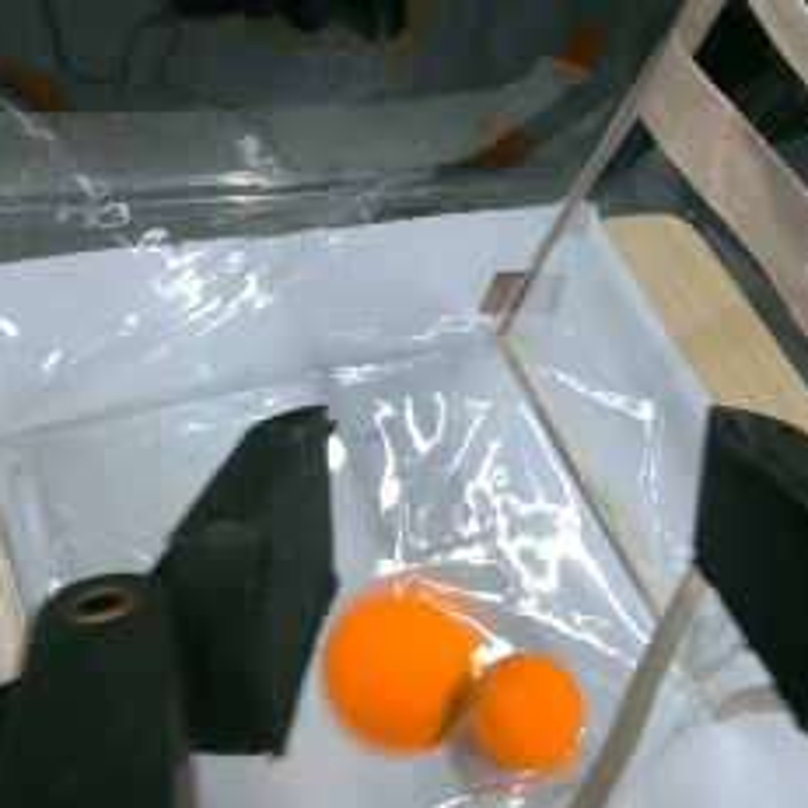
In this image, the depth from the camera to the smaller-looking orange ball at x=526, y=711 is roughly 26 cm.
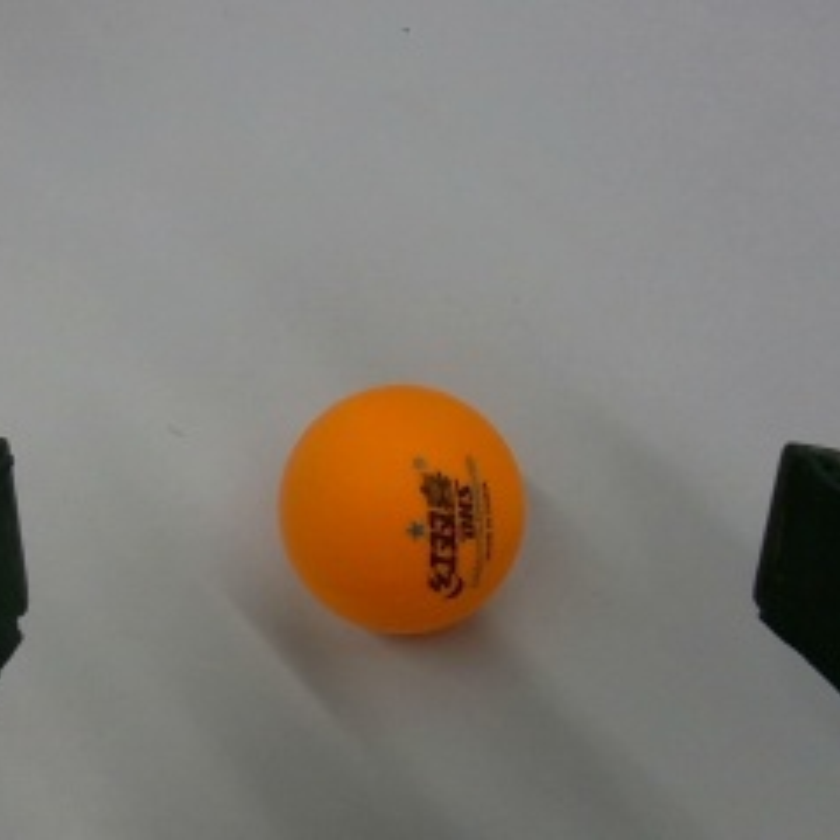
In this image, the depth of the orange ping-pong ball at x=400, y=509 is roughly 11 cm.
